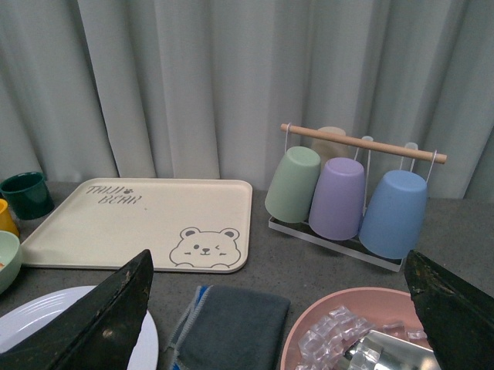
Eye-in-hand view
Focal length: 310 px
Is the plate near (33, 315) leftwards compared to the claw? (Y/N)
Y
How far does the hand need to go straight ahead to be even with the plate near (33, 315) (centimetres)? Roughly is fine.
18 cm
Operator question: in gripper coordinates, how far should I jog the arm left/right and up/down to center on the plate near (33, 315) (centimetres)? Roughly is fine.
29 cm to the left; 27 cm down
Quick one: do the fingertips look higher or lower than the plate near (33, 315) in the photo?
higher
